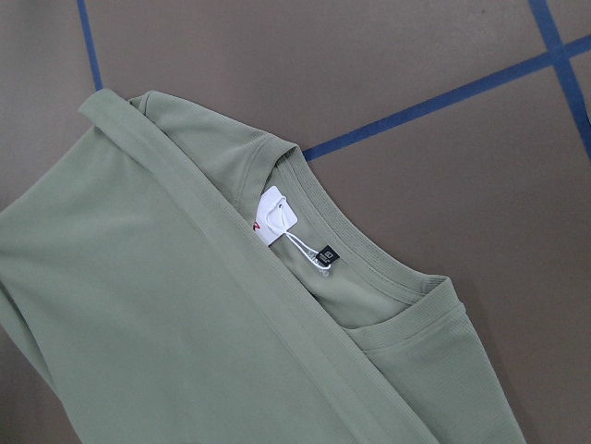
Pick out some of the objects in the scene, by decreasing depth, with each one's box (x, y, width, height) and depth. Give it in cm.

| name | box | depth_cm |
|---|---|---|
| green shirt | [0, 89, 525, 355] | 39.9 |
| white paper tag | [253, 186, 44, 60] | 36.5 |

